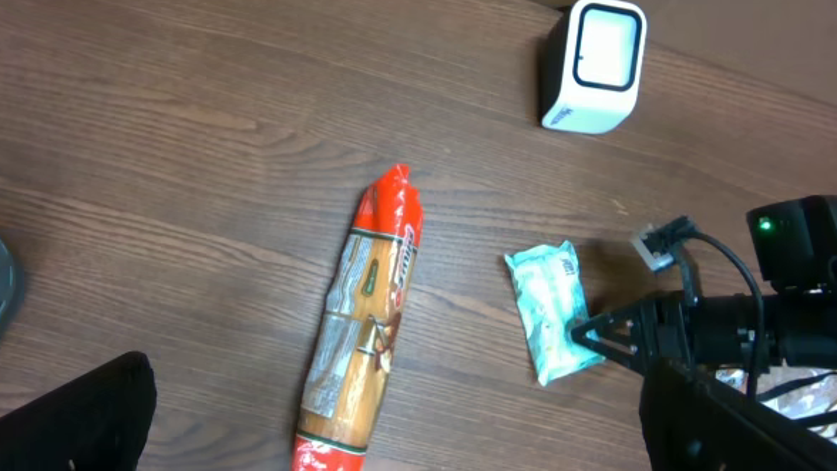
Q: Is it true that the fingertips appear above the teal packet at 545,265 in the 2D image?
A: no
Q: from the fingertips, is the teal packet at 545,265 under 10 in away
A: no
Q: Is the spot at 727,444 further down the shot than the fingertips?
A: yes
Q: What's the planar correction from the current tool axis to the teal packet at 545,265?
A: 6.2 in right, then 7.2 in down
